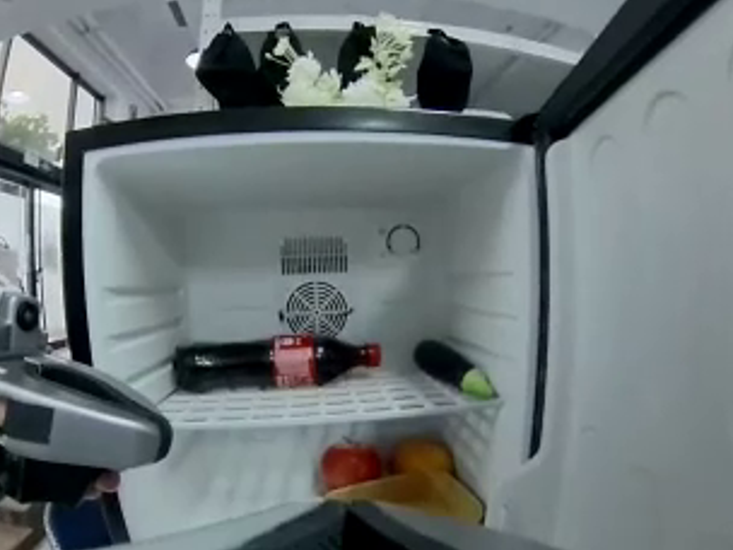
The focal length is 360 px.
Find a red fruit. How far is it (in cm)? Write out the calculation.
Pixel: (353, 469)
Endpoints: (319, 467), (382, 467)
Apparent size = 382 - 319 = 63 px
Actual size ≈ 8.2 cm
Depth = focal length × actual size / apparent size = 360 × 8.2 / 63 = 46.9 cm
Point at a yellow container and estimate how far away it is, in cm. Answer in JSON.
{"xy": [442, 493], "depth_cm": 43.1}
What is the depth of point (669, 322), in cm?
13.5
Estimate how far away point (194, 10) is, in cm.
323.4
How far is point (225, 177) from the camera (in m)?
0.326
